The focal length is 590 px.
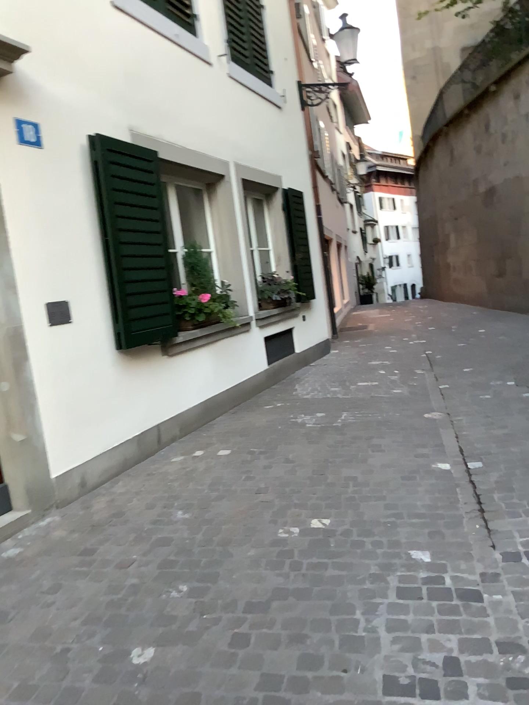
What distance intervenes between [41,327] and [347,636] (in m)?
2.52

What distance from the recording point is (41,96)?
12.4 feet

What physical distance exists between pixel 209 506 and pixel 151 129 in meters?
3.24

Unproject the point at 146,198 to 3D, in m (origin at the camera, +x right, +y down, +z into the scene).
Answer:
(-0.93, -1.16, 4.64)

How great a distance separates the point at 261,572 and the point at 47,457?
164 cm

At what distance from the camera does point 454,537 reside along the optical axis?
2.81 metres

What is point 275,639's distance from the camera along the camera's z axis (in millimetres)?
2184

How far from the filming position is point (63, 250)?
3.86 meters

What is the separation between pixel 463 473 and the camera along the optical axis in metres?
3.57

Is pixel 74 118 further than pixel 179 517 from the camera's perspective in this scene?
Yes

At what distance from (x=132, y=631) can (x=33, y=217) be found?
2.48 meters

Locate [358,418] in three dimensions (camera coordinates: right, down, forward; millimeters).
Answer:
(802, 624, 4949)

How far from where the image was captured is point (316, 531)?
3.01 meters

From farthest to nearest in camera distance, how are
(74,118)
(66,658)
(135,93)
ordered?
(135,93), (74,118), (66,658)

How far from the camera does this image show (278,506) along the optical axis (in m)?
3.35

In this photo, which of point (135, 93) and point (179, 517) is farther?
point (135, 93)

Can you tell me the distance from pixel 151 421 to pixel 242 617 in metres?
2.56

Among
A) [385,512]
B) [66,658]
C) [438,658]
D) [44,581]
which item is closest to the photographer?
[438,658]

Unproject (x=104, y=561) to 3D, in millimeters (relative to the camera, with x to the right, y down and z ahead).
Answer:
(-777, 1064, 2873)

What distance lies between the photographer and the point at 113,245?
4.25 meters

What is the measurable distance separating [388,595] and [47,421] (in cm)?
227

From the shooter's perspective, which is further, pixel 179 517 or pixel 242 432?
pixel 242 432

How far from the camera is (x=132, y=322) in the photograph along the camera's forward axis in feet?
14.7
